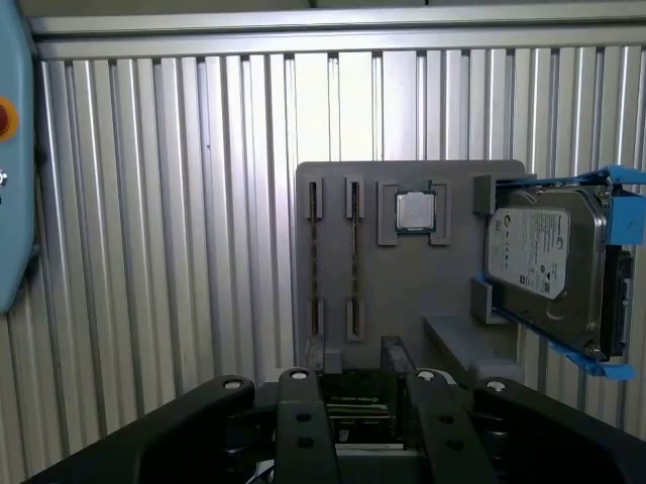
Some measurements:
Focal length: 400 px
Tell me the distance from the camera to the spot at (x=226, y=232). In cm, please. Spell it out.
Thirty-seven centimetres
At what distance from the camera does the spot at (x=586, y=398) appear? In cm, please. Spell it out.
Thirty-nine centimetres
Distance between the spot at (x=387, y=167) and the spot at (x=375, y=239) please
In cm, please. Spell it out.
Six centimetres
How far is the spot at (x=182, y=224) from me, looking through this camera? In cm, please. Spell it out.
Thirty-seven centimetres
